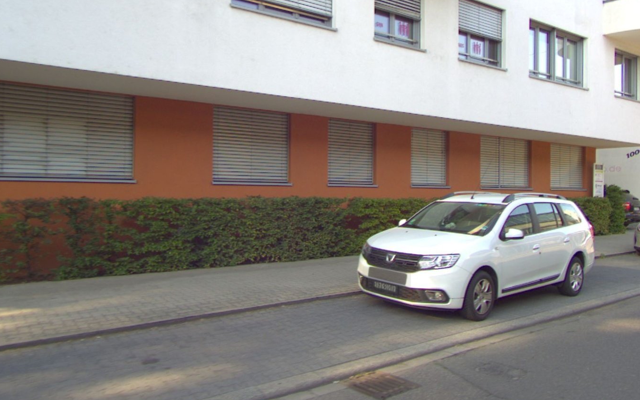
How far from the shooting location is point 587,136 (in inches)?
640

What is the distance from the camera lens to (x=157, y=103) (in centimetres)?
869

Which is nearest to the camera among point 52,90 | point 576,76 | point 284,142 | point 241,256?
point 52,90

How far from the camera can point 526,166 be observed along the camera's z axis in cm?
1632

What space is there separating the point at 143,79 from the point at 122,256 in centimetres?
297

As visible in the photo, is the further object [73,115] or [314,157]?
[314,157]

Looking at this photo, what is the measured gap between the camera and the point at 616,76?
691 inches

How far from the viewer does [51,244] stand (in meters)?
7.63

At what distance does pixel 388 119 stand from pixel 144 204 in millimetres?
6543

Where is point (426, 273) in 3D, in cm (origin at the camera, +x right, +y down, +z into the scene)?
(126, 85, 580)

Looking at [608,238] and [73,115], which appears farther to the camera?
[608,238]

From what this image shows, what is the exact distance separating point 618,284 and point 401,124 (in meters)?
5.91

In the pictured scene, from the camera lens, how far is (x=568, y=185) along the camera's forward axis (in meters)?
18.1

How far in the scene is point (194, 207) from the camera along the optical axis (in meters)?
8.51

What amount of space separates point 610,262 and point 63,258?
11.2 m

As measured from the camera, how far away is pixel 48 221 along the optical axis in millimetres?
7618

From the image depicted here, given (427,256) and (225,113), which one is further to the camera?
(225,113)

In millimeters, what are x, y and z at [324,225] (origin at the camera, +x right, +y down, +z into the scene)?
(65, 525, 10226)

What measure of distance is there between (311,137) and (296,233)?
2.36 meters

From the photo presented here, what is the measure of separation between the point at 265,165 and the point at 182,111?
7.27 feet

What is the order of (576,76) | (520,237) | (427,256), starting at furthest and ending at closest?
(576,76) → (520,237) → (427,256)

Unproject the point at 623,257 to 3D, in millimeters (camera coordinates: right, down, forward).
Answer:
(7255, 1317, 12151)

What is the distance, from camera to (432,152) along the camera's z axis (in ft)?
44.9
